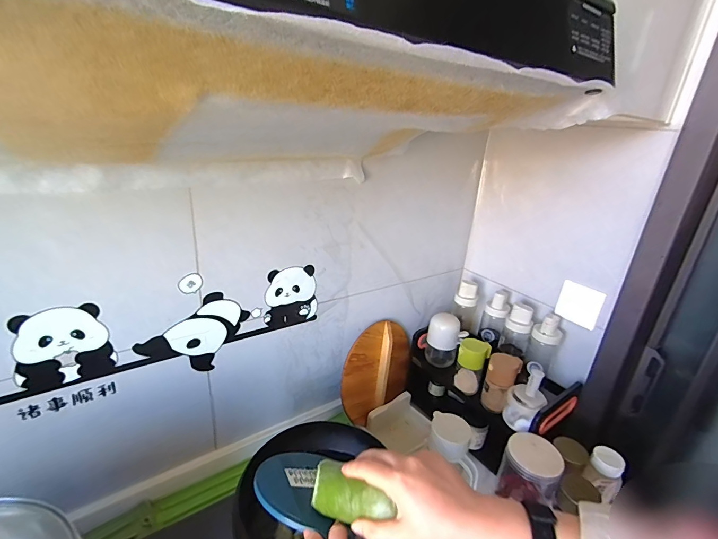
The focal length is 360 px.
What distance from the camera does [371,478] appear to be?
394mm

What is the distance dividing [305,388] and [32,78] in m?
0.792

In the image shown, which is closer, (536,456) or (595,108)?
(595,108)

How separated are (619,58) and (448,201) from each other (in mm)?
440

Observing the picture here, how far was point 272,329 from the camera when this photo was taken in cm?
76.1

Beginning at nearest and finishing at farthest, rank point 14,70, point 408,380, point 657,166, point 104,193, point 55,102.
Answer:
point 14,70, point 55,102, point 104,193, point 657,166, point 408,380

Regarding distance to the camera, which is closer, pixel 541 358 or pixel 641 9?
pixel 641 9

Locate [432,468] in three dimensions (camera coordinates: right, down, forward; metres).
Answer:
(0.080, 0.215, 0.393)

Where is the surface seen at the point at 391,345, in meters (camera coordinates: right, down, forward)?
(0.083, 0.196, 0.941)

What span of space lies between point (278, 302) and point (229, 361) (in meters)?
0.152

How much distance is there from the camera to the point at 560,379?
2.884 ft

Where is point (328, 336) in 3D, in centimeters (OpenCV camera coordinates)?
(-7.2, 15.8, 85.8)

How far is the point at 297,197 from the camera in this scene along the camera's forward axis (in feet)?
2.223

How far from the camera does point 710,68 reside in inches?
22.51

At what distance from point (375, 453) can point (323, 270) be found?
1.400 feet

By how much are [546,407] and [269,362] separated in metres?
0.590

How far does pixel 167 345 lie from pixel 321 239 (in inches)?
13.43

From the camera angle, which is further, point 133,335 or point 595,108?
point 133,335

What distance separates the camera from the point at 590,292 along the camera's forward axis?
803 millimetres

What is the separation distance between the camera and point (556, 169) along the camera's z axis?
0.840 meters

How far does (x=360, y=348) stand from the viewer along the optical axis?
0.874 m

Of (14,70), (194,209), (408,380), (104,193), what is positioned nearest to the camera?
(14,70)

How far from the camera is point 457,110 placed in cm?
32.5
